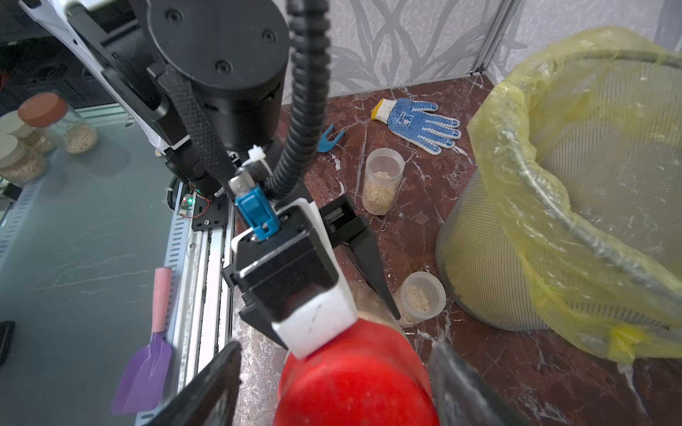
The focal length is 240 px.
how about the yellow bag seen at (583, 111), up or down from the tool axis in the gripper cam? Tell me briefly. Head up to aim at the yellow bag.
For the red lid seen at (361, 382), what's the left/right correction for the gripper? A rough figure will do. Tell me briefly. Maybe 1 cm right.
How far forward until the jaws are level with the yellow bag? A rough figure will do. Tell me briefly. Still 26 cm.
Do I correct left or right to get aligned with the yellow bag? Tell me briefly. Pretty sure it's right.
